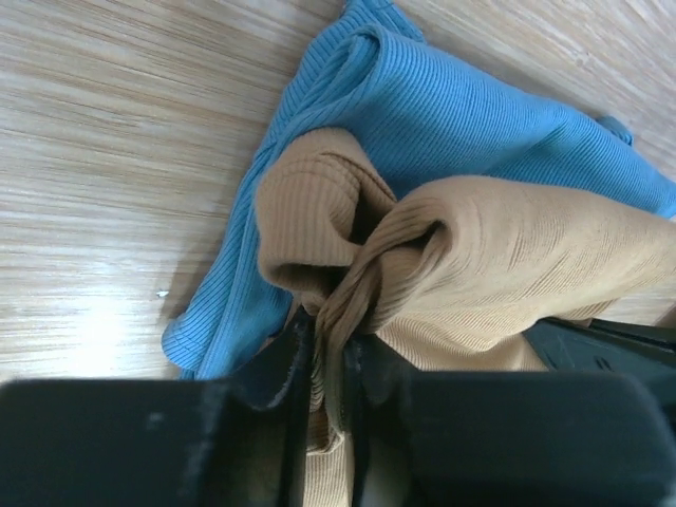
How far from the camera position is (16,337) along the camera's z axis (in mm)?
138

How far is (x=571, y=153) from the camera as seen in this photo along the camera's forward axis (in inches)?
6.43

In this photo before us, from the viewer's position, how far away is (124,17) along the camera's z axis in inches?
3.77

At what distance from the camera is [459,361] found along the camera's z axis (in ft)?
0.596

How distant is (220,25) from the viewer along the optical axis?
10.5cm

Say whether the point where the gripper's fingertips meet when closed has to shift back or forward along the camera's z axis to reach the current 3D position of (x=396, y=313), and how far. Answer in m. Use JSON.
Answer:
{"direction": "back", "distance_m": 0.041}

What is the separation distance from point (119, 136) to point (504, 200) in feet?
0.354

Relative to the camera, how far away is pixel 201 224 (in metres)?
0.141

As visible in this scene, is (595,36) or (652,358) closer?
(595,36)

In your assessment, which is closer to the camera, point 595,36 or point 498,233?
point 498,233

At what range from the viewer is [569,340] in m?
0.208

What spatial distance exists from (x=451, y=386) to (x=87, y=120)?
114 mm

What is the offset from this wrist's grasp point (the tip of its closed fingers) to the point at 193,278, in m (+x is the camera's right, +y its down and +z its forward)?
(-0.051, -0.010, 0.006)

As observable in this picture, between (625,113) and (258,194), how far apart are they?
19.8 cm

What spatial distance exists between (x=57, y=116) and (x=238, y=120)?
0.046m

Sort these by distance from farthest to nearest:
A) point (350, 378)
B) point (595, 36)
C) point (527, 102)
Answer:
point (595, 36)
point (527, 102)
point (350, 378)

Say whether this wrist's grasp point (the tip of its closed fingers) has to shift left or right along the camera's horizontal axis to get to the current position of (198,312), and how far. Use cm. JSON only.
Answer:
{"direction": "left", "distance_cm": 4.7}

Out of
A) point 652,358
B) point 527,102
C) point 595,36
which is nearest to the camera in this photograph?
point 527,102

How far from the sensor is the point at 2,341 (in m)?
0.137

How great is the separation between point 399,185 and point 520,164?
0.190ft

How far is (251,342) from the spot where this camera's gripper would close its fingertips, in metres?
0.033

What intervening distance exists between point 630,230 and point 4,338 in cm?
22.2

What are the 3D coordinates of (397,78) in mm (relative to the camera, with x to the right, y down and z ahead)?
(15, -46, 108)

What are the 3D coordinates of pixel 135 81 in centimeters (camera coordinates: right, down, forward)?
(-5.2, -4.5, 10.5)

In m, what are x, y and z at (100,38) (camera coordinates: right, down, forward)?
(-0.056, -0.051, 0.096)

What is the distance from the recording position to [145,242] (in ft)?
0.447

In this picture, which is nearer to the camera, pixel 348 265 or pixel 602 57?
pixel 348 265
